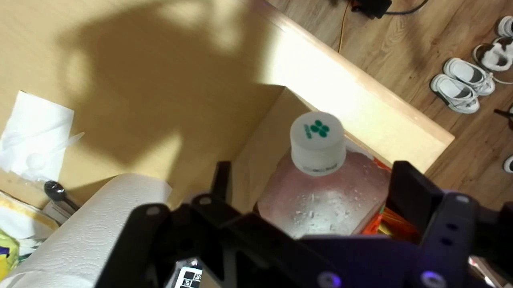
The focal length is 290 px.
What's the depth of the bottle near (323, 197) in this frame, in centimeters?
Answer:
17.2 centimeters
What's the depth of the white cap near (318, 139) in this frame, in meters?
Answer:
0.163 meters
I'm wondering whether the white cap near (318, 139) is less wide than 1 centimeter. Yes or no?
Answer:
no
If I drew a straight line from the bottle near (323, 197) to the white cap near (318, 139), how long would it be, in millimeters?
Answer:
35 millimeters
